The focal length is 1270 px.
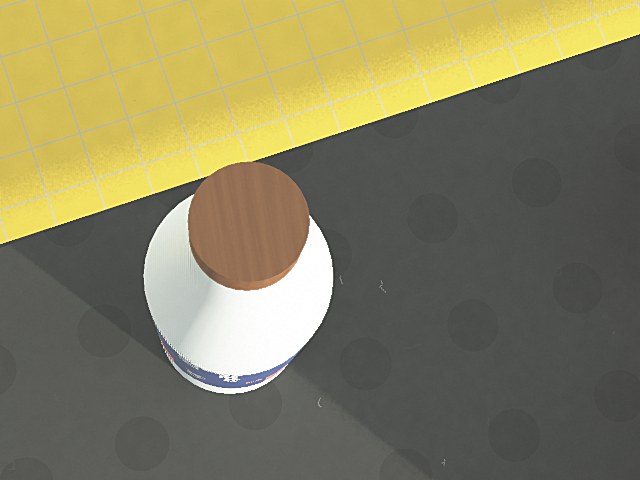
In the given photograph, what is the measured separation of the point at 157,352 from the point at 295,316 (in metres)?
0.17

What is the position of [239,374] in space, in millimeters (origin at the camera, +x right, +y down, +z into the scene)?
(-26, 44, 415)

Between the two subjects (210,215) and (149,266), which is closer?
(210,215)

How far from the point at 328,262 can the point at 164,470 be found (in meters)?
0.17

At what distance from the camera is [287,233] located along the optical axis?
0.31 metres

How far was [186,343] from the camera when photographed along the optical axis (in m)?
0.39

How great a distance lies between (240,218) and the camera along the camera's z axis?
1.019 ft

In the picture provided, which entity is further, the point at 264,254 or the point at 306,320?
the point at 306,320

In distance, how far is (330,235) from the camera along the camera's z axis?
548mm

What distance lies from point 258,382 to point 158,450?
6.9cm

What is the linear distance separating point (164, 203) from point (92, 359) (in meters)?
0.07

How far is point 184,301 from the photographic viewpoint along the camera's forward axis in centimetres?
37.2

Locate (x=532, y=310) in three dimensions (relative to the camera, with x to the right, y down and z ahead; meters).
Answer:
(0.092, 0.031, 0.550)

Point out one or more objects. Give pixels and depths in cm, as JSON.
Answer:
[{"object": "bottle", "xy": [238, 278], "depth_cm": 30.8}]

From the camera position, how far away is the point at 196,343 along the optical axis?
1.266 feet

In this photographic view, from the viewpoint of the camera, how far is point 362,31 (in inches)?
59.50

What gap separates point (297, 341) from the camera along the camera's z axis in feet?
1.29
